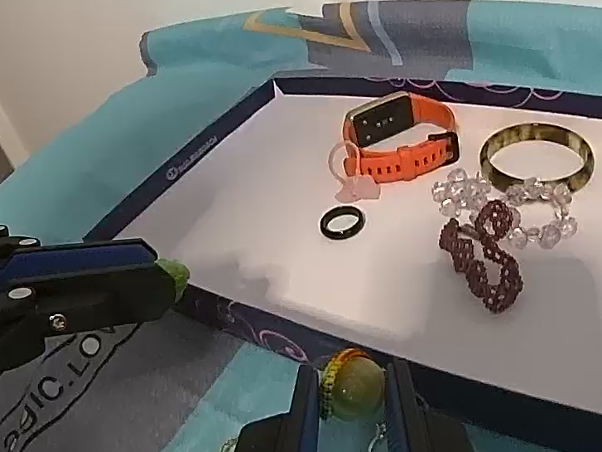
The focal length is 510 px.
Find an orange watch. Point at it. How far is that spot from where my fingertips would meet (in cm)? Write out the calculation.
Where the fingertips would meet: pixel (351, 394), depth ~ 12.9 cm
Orange watch: pixel (375, 120), depth ~ 29.8 cm
Ahead = object depth - fingertip depth = 29.8 - 12.9 = 16.9 cm
Right of the fingertips ~ 1.6 cm
Down from the fingertips ~ -11.7 cm
Total distance = sqrt(ahead**2 + right**2 + down**2) = sqrt(16.9**2 + 1.6**2 + (-11.7)**2) = 20.6 cm
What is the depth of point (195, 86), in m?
0.486
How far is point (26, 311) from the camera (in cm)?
11.6
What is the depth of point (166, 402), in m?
0.202
